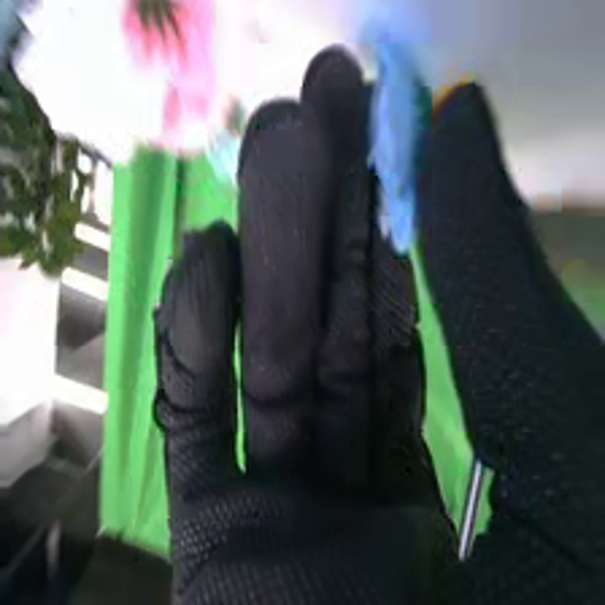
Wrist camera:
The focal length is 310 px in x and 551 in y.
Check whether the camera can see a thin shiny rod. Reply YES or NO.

YES.

